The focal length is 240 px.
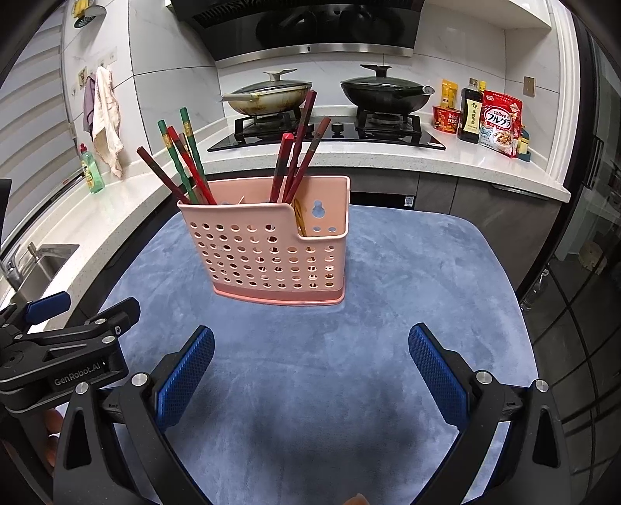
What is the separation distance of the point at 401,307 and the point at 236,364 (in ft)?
0.71

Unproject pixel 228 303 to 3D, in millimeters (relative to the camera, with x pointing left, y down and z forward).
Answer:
(115, 58, 313)

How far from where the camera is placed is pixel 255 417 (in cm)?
20.2

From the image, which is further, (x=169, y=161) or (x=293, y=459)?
(x=169, y=161)

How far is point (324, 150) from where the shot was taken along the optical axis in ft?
1.91

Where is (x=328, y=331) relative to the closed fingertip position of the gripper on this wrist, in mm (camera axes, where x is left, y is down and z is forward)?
(-19, 46, 148)

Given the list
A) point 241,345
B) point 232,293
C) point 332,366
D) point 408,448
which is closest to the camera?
point 408,448

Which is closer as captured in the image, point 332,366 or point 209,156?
point 332,366

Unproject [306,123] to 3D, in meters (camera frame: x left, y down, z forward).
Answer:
(0.006, -0.137, 0.211)

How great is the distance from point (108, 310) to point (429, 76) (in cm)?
128.4

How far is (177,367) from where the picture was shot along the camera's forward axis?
7.8cm

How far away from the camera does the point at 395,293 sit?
31.1 cm

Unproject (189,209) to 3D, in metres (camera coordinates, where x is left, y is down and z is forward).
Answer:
(0.131, -0.055, 0.231)

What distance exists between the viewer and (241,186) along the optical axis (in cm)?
27.1

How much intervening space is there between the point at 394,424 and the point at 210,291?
0.967 feet

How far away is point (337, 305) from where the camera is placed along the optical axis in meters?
0.30

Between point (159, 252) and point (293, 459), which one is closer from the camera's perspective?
point (293, 459)

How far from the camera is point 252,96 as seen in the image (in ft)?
2.00

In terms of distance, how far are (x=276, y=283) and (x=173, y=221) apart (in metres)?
0.36

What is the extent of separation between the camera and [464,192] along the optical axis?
58.3 cm

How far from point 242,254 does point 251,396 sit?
157 millimetres

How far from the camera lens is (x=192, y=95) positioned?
2.406 feet

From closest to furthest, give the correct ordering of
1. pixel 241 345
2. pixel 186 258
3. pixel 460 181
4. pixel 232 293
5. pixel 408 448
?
pixel 408 448, pixel 241 345, pixel 232 293, pixel 186 258, pixel 460 181

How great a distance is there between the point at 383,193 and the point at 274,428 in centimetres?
61.2

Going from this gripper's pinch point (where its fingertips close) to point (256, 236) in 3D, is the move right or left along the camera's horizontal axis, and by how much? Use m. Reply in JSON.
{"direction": "left", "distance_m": 0.057}

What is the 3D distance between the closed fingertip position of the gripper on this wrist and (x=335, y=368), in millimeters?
140

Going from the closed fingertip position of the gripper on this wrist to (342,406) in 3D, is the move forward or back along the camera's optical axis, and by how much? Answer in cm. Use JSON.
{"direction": "forward", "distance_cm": 8.0}
